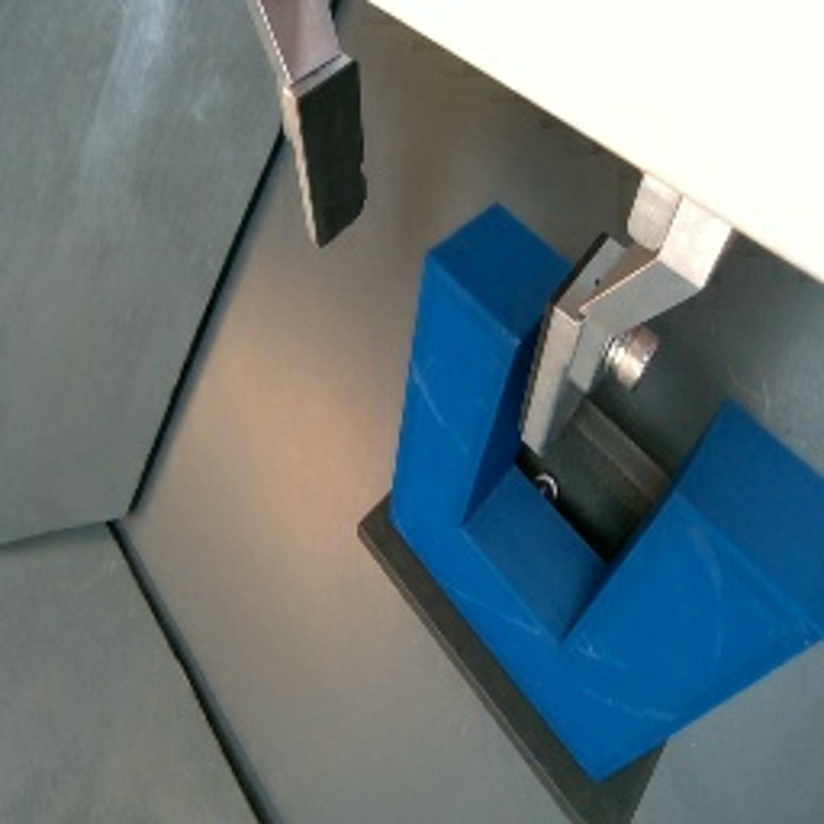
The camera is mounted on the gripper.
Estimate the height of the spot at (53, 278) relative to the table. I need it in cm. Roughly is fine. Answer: It's 6 centimetres up.
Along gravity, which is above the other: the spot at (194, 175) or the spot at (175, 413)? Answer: The spot at (194, 175) is higher.
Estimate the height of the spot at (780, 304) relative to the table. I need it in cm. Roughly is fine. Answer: Its height is 0 centimetres.
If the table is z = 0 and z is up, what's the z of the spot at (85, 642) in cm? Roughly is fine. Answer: It's 3 centimetres up.
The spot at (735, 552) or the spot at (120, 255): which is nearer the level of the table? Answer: It's the spot at (120, 255).
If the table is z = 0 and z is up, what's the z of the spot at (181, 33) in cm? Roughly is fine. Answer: It's 5 centimetres up.
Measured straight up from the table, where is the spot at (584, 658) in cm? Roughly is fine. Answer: Its height is 6 centimetres.
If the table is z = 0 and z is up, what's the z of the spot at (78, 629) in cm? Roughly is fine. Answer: It's 3 centimetres up.
